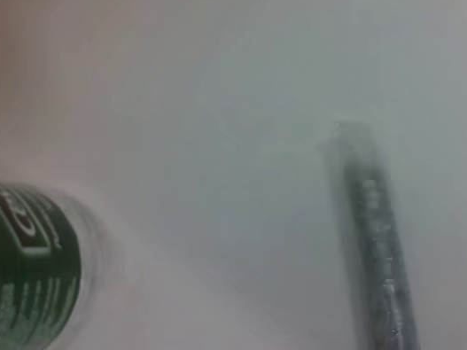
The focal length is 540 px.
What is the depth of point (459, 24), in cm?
20.6
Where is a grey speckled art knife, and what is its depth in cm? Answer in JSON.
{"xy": [369, 230], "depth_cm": 19.4}
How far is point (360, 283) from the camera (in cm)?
19.0
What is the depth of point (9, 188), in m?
0.16
